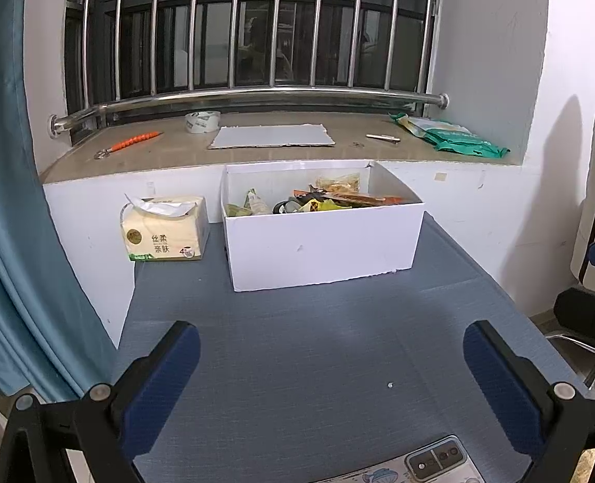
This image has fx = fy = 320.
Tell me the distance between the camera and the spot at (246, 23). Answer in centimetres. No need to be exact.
82
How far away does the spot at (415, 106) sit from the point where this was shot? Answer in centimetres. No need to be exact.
111
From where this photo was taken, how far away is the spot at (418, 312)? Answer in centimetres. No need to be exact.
41
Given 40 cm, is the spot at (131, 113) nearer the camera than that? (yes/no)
no
